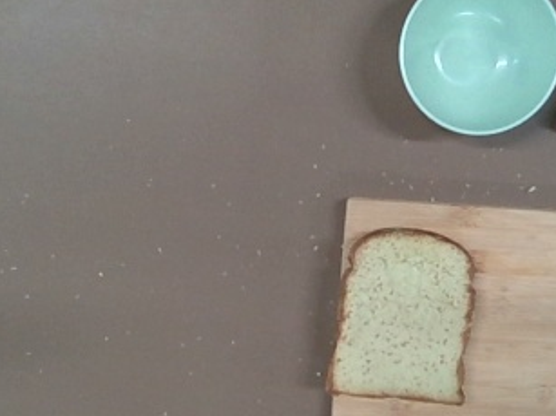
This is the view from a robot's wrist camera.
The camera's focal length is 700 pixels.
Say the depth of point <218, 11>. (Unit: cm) 56.4 cm.
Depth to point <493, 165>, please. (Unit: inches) 22.2 in.
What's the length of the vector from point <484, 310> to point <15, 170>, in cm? 40.5 cm.
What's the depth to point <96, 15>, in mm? 571 mm.
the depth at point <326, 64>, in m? 0.564 m.
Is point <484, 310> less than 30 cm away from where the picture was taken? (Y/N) N.
